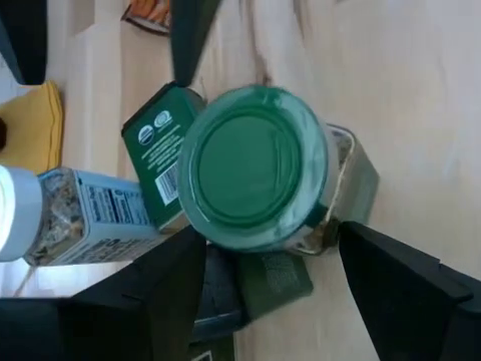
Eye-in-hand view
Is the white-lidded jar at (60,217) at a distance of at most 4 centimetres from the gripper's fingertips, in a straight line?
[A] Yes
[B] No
B
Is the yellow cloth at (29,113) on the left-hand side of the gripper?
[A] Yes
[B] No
A
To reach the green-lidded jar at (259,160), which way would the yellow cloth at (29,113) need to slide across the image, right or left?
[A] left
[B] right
B
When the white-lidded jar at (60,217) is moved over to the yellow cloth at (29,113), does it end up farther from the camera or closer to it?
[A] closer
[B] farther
B
